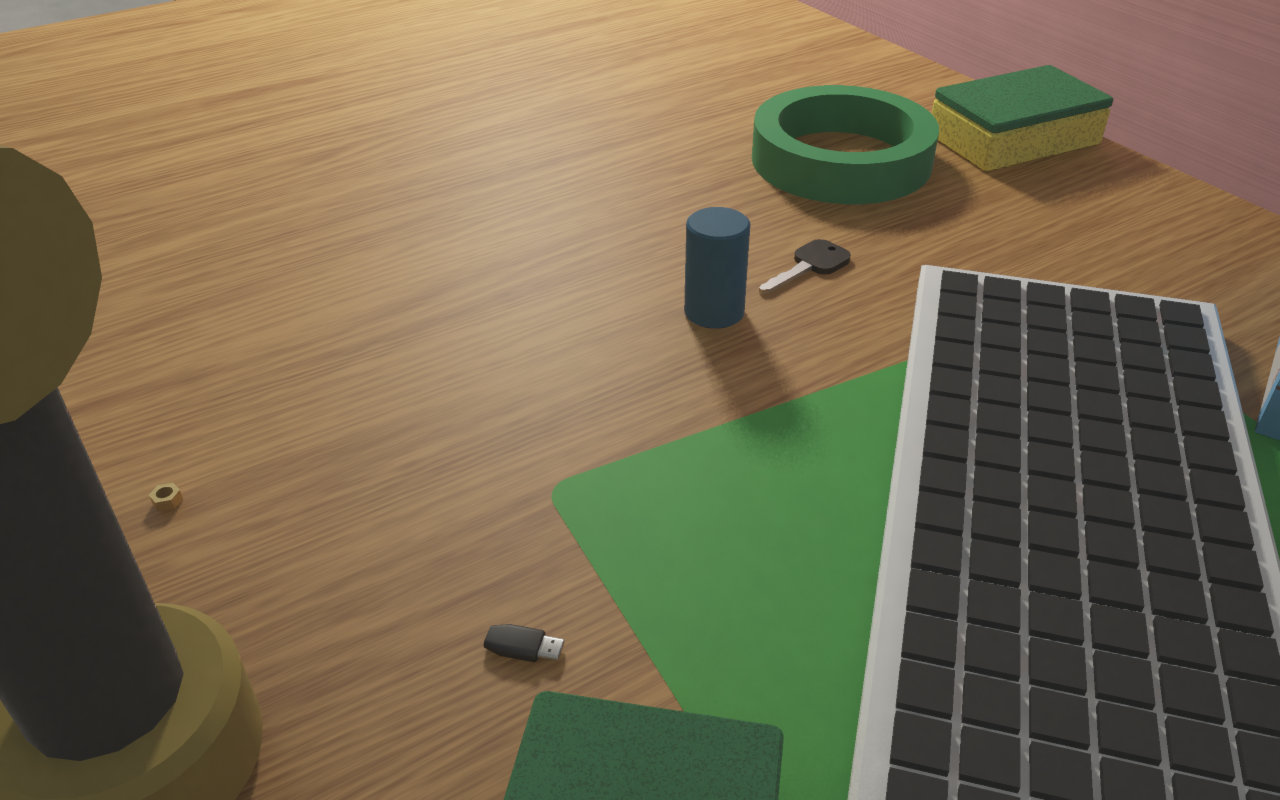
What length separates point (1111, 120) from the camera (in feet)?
2.779

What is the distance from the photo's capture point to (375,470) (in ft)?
1.367

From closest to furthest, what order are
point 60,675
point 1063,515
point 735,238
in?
1. point 60,675
2. point 1063,515
3. point 735,238

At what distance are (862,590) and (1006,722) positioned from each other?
72 mm

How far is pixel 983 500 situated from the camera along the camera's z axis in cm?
38.0

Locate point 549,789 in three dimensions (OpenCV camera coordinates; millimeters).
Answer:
(-23, 100, 275)

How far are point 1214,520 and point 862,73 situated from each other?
43.7cm

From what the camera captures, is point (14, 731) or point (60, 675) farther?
point (14, 731)

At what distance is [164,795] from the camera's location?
0.280m

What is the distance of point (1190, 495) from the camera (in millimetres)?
383

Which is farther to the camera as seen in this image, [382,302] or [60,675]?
[382,302]

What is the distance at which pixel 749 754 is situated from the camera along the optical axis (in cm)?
28.2

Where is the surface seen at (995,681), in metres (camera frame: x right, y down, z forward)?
(0.106, 0.084, 0.318)

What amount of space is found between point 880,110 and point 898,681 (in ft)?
1.328

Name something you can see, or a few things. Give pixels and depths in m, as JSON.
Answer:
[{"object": "plug", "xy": [522, 643], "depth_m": 0.345}, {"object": "key", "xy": [812, 260], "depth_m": 0.527}]

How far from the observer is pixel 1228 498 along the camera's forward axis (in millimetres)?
378

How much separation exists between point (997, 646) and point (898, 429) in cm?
11.9

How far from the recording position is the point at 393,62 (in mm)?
736
